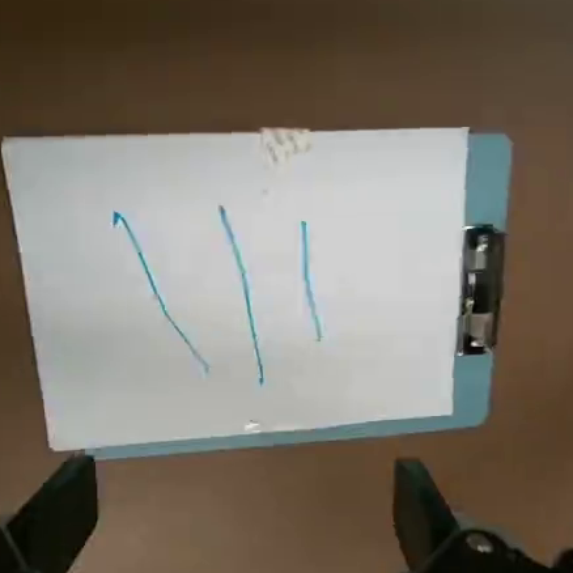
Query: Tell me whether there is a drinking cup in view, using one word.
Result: No
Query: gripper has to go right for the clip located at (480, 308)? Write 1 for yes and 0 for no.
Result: 1
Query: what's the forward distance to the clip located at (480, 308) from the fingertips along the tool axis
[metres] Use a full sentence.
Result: Measured along the approach axis, the fingertips are short of the clip located at (480, 308) by 0.228 metres.
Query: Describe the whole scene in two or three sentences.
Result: A light blue clipboard holding white paper lies on a plain brown surface, with its metal clip on the right. Three blue strokes are drawn on the paper, and small pieces of what looks like tape sit at its top and bottom edges. Two dark gripper fingers show at the bottom corners of the view.
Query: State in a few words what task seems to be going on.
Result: Drawing lines on paper
